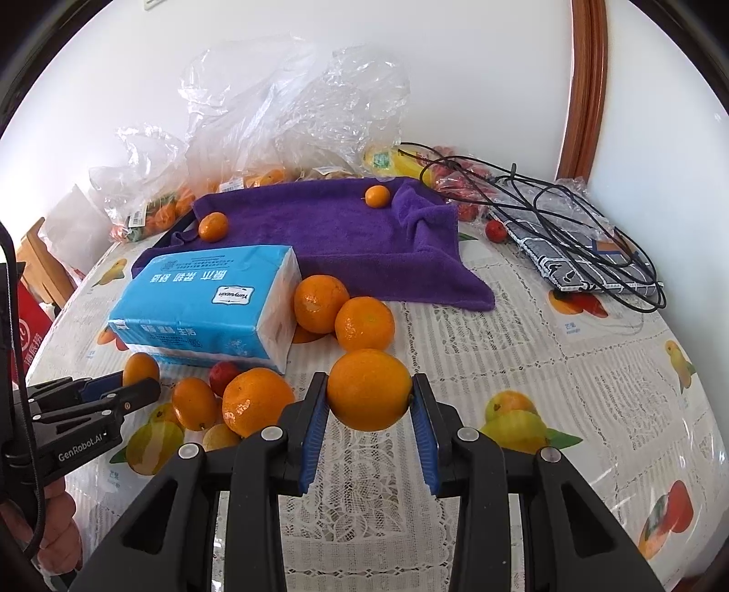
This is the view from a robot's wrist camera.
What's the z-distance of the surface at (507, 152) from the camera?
Approximately 45.5 cm.
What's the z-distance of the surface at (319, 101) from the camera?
Approximately 26.7 cm.
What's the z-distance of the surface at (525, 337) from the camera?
Approximately 20.4 cm.
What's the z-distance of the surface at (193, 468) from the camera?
Approximately 5.5 cm.
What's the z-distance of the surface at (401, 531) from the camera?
Approximately 11.0 cm.
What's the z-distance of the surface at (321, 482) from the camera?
Approximately 13.3 cm.
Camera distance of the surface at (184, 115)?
Approximately 35.5 cm.
